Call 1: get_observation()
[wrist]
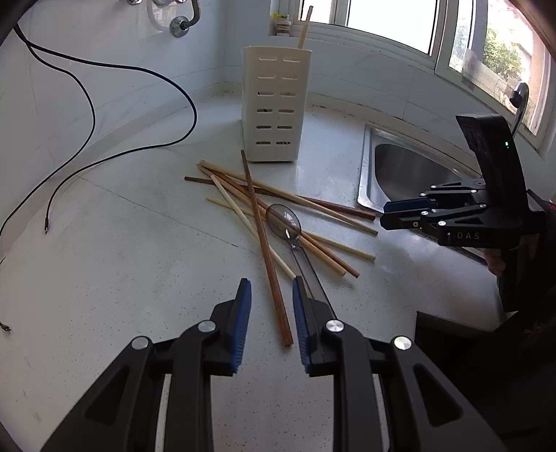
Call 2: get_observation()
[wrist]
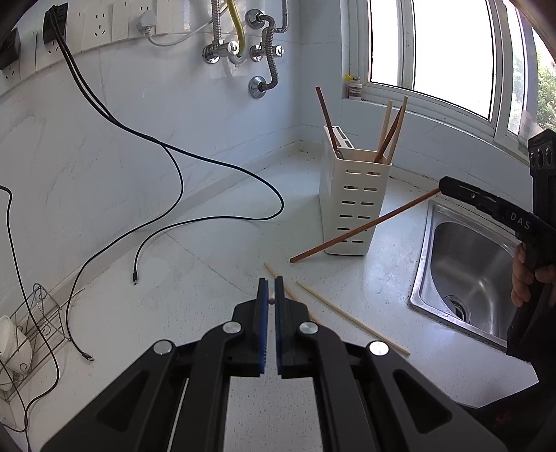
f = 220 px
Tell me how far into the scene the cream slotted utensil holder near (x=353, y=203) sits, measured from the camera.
0.298 m
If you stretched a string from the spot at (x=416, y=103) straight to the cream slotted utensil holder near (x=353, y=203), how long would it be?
0.514 m
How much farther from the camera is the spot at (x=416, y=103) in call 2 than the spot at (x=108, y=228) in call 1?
0.297 m
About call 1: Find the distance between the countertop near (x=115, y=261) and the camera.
0.179 m
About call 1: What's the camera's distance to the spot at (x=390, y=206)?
0.212 m
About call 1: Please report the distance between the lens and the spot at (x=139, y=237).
0.203 m
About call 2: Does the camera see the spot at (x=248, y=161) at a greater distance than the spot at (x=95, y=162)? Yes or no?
Yes
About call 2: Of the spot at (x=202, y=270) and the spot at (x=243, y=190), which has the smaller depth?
The spot at (x=202, y=270)
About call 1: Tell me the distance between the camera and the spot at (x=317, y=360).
0.064 m
